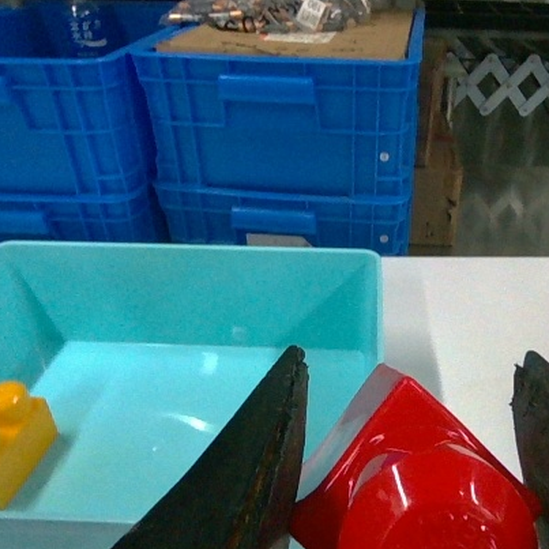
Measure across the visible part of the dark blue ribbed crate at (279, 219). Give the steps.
Real size ≈ 30.7 cm
Endpoints: (165, 213), (408, 226)
Size in the image = √((408 − 165)² + (226 − 213)²) = 243 px
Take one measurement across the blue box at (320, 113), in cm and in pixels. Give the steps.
Real size ≈ 30.3 cm
Endpoints: (155, 132), (416, 103)
Size in the image = √((416 − 155)² + (132 − 103)²) = 263 px
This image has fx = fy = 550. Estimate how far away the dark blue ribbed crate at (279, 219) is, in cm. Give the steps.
Depth = focal length × real size ÷ size in the image = 550 × 30.7 ÷ 243 = 69.5 cm
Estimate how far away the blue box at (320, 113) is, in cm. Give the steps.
Depth = focal length × real size ÷ size in the image = 550 × 30.3 ÷ 263 = 63.4 cm
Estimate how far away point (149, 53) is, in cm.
58.8
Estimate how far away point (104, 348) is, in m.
0.483
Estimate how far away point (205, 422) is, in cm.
41.4
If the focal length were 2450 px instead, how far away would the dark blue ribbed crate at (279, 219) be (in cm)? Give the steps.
Depth = focal length × real size ÷ size in the image = 2450 × 30.7 ÷ 243 = 309.5 cm
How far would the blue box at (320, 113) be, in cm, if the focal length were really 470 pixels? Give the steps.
Depth = focal length × real size ÷ size in the image = 470 × 30.3 ÷ 263 = 54.1 cm
